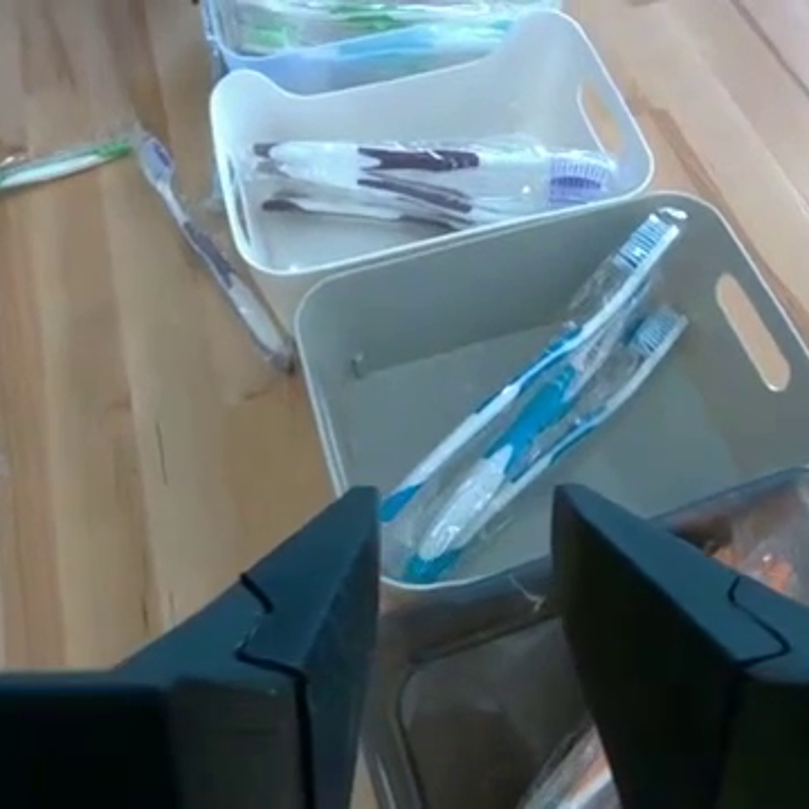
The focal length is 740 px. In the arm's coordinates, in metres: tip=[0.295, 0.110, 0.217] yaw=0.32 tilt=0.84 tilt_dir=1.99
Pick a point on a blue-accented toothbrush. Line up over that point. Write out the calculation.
Blue-accented toothbrush: pixel (619, 282)
Spot straight below the gripper: (490, 687)
Gap right in the picture ≈ 0.062 m
Gap up in the picture ≈ 0.159 m
Picture right, in the arm's axes = (cos(yaw), sin(yaw)) = (cos(0.32), sin(0.32)) = (0.949, 0.315)
Picture up, in the arm's axes = (-sin(yaw), cos(yaw)) = (-0.315, 0.949)
Move = gap right × picture right + gap up × picture up = 0.062 × (0.949, 0.315) + 0.159 × (-0.315, 0.949) = (0.009, 0.170) m
Target = tip + move = (0.295, 0.110) + (0.009, 0.170) = (0.304, 0.280) m
Distance to move = √(0.009² + 0.170²) = 0.170 m
Lined up already (within 0.02 m)? 0.170 ≥ 0.02, so no
